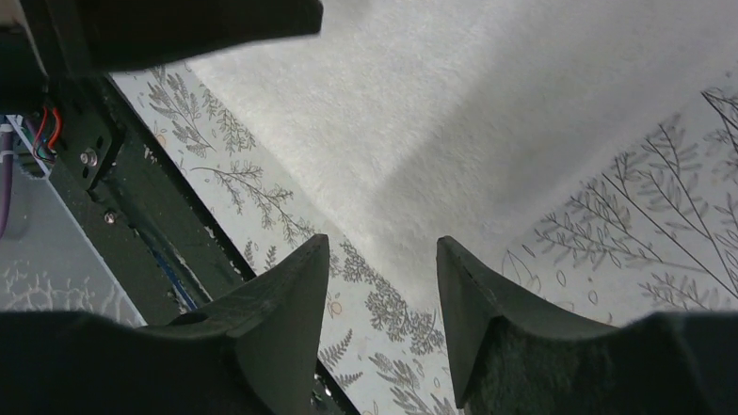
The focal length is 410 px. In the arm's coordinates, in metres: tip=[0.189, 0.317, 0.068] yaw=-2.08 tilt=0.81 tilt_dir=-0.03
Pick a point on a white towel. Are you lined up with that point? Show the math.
White towel: pixel (487, 71)
Going straight down, the gripper lands at: (432, 211)
Gap right in the image ~ 0.025 m
Gap up in the image ~ 0.063 m
Image right, in the arm's axes = (cos(yaw), sin(yaw)) = (cos(-2.08), sin(-2.08)) = (-0.487, -0.873)
Image up, in the arm's axes = (-sin(yaw), cos(yaw)) = (0.873, -0.487)
Move = gap right * image right + gap up * image up = 0.025 * (-0.487, -0.873) + 0.063 * (0.873, -0.487) = (0.043, -0.053) m
Goal = tip + move = (0.189, 0.317) + (0.043, -0.053) = (0.232, 0.264) m
Distance to move = sqrt(0.043**2 + (-0.053)**2) = 0.068 m
Lined up (within 0.02 m)? 0.068 >= 0.02, so no
